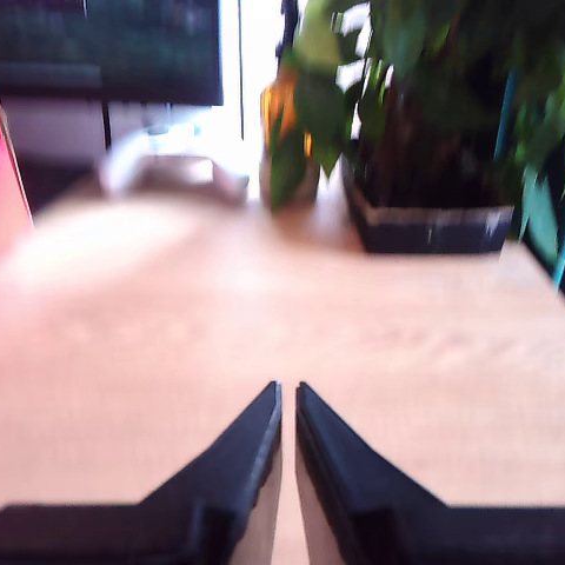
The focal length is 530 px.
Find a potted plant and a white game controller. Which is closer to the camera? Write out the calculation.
Potted plant: pixel (427, 188), depth ≈ 49.7 cm
White game controller: pixel (155, 147), depth ≈ 57.2 cm
Compare the depths: 49.7 < 57.2
Closer: potted plant
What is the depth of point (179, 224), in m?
0.505
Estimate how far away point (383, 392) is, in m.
0.318
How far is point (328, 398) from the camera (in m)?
0.313
